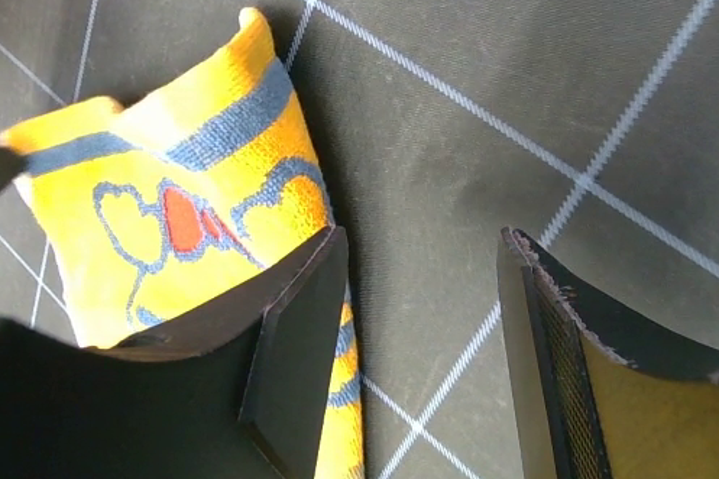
**Question:** How far apart are the jaw tips and the yellow towel near <169, 197> in centimeters?
**Answer:** 13.0 centimeters

